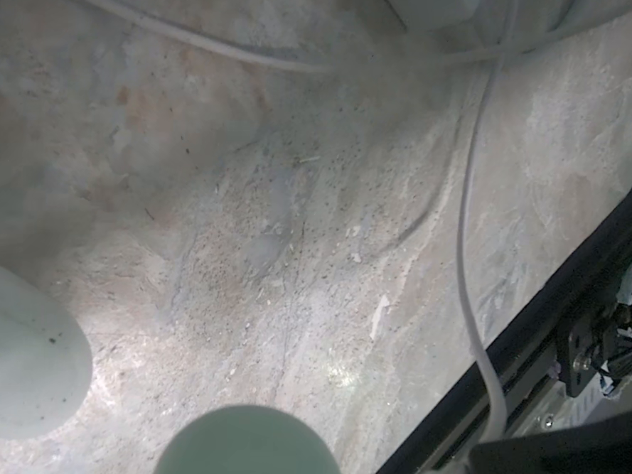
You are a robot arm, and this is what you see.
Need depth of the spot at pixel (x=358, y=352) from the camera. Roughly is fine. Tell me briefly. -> Its depth is about 25 centimetres.
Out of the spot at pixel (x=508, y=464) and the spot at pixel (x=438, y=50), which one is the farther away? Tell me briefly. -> The spot at pixel (x=438, y=50) is the more distant one.
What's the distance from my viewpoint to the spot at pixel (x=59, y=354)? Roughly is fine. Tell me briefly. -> Looks like 12 centimetres.
